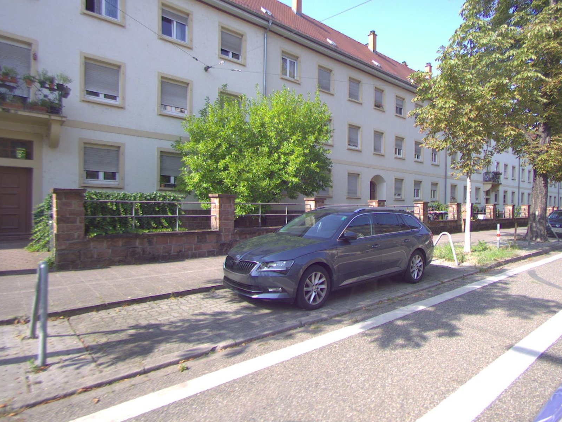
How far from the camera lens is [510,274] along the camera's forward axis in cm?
776

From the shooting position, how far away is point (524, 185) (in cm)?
4342

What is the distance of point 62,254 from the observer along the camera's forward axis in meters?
7.21

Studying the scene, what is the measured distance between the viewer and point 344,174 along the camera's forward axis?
2159 centimetres

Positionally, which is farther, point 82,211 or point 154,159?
point 154,159

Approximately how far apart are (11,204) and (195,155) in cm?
605

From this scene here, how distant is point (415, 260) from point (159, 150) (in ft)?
37.1

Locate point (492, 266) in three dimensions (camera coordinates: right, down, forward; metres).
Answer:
(5.36, 1.35, 8.62)

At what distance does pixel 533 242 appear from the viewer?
13172 millimetres

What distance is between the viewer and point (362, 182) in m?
22.8

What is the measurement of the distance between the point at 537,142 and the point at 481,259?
8263 millimetres

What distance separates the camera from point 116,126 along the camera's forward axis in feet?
44.2

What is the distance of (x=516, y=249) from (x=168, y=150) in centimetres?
1348

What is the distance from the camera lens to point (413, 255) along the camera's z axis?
674 centimetres

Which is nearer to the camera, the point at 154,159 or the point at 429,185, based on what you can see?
the point at 154,159

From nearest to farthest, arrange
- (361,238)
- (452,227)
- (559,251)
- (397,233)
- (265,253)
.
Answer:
(265,253)
(361,238)
(397,233)
(559,251)
(452,227)

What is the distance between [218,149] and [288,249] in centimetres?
871

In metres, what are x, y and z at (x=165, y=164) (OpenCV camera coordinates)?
(-4.83, -1.89, 14.87)

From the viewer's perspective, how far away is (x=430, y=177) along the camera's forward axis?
28.3 metres

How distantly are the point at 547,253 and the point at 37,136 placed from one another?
1764 cm

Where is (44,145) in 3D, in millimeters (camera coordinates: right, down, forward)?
(-7965, -2130, 12091)

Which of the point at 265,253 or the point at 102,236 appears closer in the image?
the point at 265,253

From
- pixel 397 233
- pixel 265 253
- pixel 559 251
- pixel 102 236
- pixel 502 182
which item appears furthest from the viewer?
pixel 502 182
